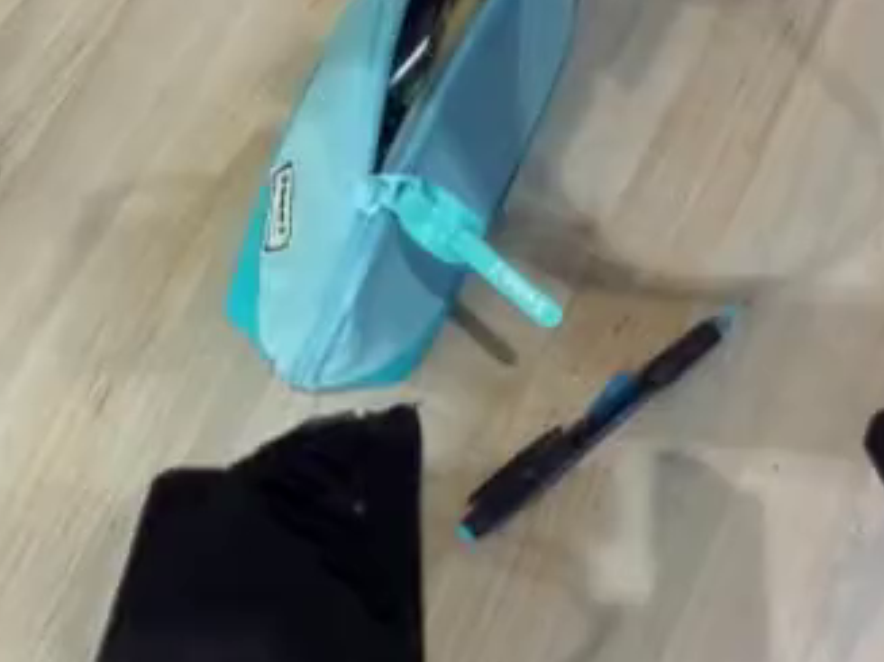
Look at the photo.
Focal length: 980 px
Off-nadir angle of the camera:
14 degrees
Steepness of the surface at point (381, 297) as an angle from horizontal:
72 degrees
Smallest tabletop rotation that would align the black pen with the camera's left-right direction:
39 degrees
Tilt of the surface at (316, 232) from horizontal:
63 degrees
